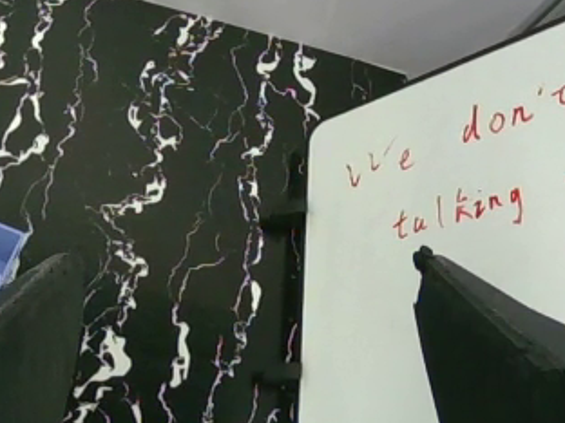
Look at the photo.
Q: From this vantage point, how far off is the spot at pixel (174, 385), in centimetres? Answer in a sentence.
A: From where the picture was taken, the spot at pixel (174, 385) is about 55.9 cm away.
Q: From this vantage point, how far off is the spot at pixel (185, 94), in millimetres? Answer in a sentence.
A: The z-distance from the camera to the spot at pixel (185, 94) is 669 mm.
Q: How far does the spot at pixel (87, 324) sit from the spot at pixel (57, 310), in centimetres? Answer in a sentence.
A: Taking depth into account, the spot at pixel (57, 310) and the spot at pixel (87, 324) are 44.4 cm apart.
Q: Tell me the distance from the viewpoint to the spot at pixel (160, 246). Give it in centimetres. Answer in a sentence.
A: From the lens, the spot at pixel (160, 246) is about 60.1 cm away.
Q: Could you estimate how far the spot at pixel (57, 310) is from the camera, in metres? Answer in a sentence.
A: The distance from the camera to the spot at pixel (57, 310) is 0.130 m.
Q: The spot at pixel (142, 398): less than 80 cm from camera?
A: Yes
